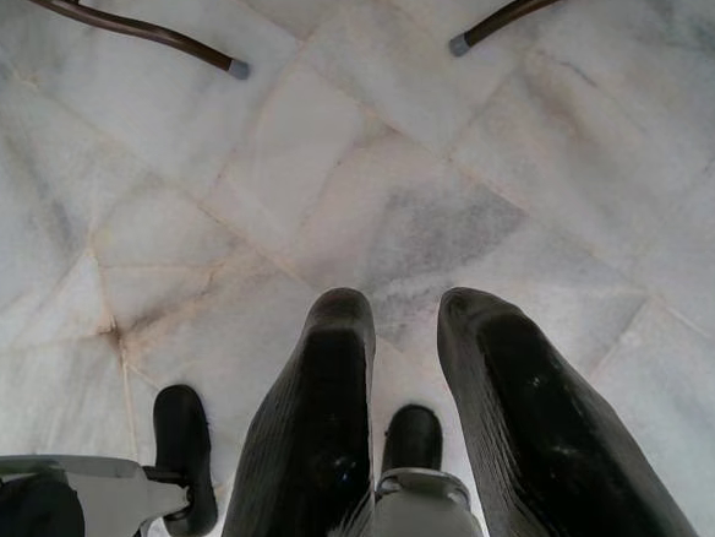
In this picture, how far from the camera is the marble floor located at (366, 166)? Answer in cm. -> The marble floor located at (366, 166) sits about 70.3 cm away.
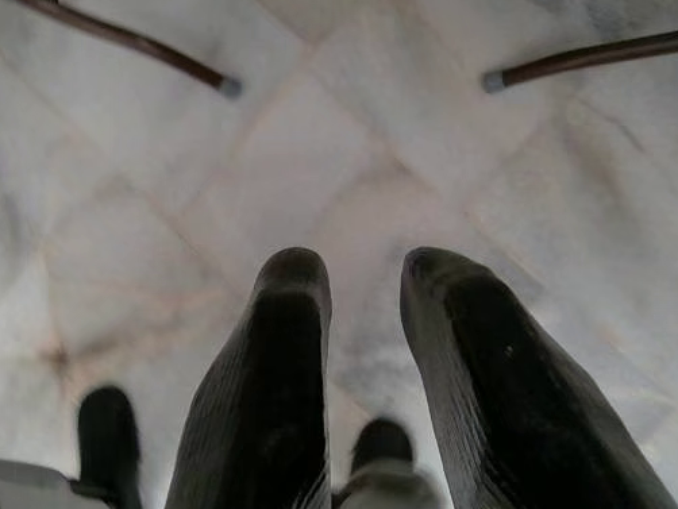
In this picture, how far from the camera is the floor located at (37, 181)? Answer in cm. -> The floor located at (37, 181) sits about 70.1 cm away.
